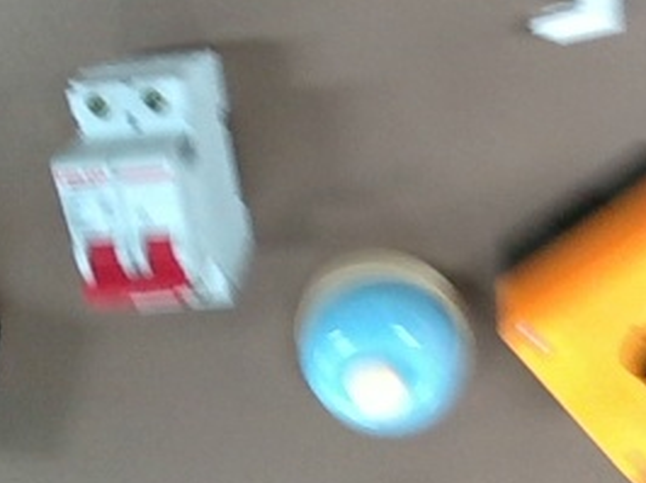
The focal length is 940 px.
If a level laser beam moves downward across the image from its top, which of the pale blue round button at x=384, y=343 or the breaker does it cross first?
The breaker
After swapping the positions of the breaker and the pale blue round button at x=384, y=343 in an editor, which side of the breaker is the pale blue round button at x=384, y=343 on, right or left?
Left
Suppose the pale blue round button at x=384, y=343 is pushed on its right side, camera view. Does it slide toward the breaker?
Yes
Taking the top-left corner as the origin, which would have the maximum y pixel coordinate, the breaker or the pale blue round button at x=384, y=343?
The pale blue round button
